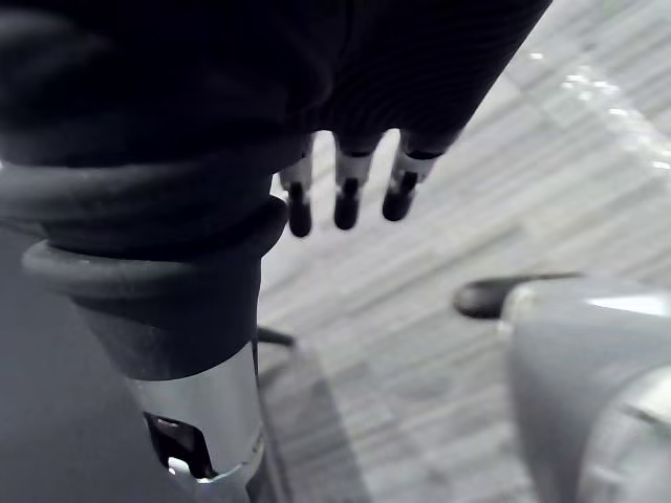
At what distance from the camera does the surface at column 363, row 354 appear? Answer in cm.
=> The camera is 59 centimetres from the surface at column 363, row 354.
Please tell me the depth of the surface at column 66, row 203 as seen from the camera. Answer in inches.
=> Around 2 inches.
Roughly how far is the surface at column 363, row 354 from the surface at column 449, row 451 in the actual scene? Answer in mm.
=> Close to 200 millimetres.
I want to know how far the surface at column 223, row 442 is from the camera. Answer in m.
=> About 0.09 metres.
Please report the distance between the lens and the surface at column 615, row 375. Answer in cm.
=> It's 15 centimetres away.
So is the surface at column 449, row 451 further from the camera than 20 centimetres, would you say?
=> yes
